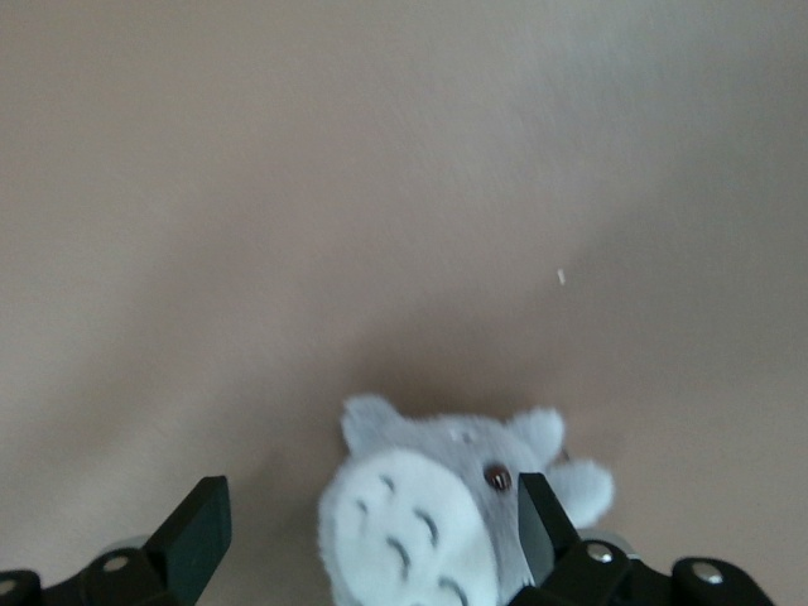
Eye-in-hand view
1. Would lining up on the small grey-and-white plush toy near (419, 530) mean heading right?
yes
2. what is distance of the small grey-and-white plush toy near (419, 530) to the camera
about 15 centimetres
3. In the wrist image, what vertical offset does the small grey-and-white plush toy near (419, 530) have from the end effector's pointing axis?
down: 1 centimetre
